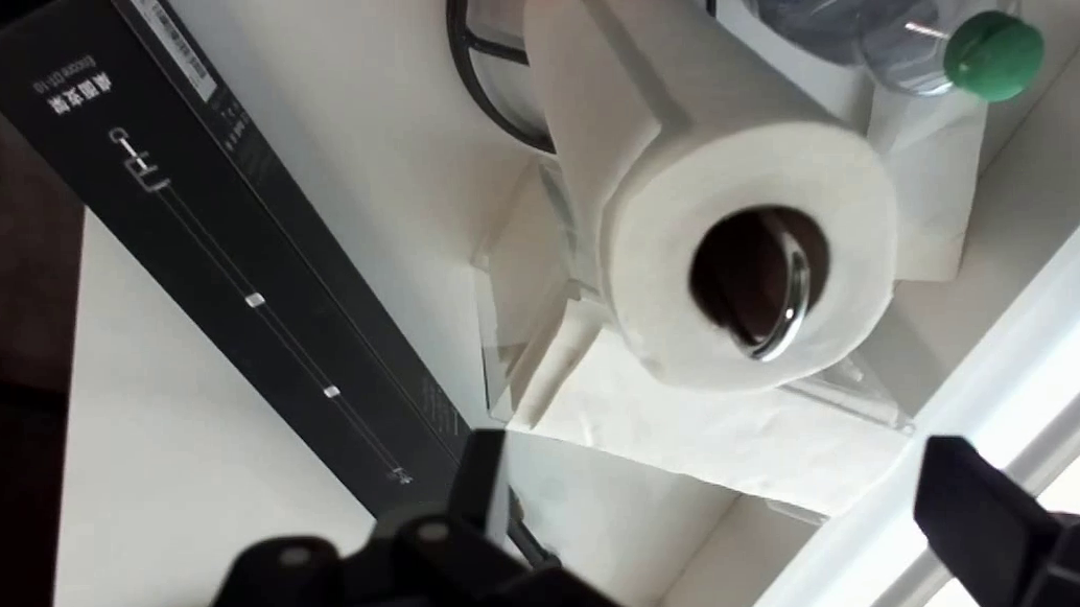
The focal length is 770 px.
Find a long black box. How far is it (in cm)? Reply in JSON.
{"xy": [95, 71], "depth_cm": 39.8}
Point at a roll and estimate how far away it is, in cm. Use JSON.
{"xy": [708, 158], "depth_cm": 19.8}
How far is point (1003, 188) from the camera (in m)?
0.563
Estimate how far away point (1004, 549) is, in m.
0.129
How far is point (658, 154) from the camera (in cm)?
19.9
